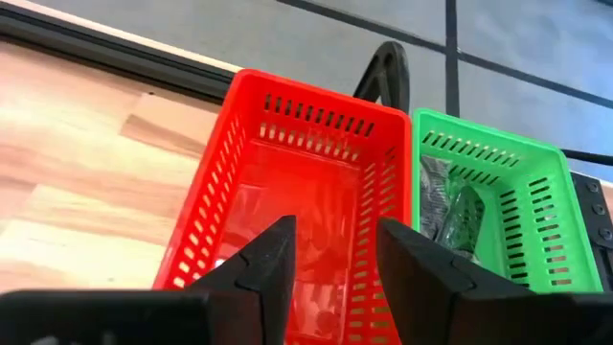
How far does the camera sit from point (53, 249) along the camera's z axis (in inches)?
6.96

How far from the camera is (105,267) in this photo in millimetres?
178

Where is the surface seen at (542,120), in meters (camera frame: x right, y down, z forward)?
(1.240, -0.282, 1.623)

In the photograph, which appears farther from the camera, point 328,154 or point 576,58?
point 576,58

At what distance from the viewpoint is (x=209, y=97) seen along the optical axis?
24.0 centimetres

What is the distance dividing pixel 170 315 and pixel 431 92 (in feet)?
5.570

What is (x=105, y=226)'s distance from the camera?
0.188 m

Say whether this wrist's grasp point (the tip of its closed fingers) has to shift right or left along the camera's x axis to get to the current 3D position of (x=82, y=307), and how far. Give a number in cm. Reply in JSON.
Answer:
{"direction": "left", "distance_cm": 3.6}

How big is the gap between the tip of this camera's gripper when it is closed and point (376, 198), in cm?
10.2

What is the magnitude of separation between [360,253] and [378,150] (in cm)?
7.1

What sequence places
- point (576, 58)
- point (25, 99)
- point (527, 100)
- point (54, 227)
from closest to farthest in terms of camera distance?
1. point (54, 227)
2. point (25, 99)
3. point (527, 100)
4. point (576, 58)

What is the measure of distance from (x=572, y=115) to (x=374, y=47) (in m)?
1.155

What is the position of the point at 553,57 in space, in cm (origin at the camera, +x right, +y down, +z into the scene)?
(153.1, -72.5, 191.7)

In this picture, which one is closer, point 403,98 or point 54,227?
point 54,227

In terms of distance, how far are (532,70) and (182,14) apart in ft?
6.399

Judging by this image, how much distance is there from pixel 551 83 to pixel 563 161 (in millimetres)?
2075

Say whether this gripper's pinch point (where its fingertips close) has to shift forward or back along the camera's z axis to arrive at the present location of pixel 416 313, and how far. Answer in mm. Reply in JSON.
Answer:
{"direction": "back", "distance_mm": 34}

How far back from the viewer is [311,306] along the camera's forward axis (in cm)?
19.1

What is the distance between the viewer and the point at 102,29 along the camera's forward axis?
0.242 meters

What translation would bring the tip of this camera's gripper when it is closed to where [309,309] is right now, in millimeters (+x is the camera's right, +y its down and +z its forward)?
(-8, 64, 81)

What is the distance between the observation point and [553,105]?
1697mm

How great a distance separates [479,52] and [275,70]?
3.995 ft

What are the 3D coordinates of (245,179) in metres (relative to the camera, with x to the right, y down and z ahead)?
(-0.042, 0.004, 0.217)

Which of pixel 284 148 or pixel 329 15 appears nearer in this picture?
pixel 284 148

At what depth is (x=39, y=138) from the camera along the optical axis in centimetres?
20.4

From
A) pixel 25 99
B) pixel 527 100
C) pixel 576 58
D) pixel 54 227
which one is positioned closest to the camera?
pixel 54 227

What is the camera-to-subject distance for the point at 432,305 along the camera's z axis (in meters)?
0.067
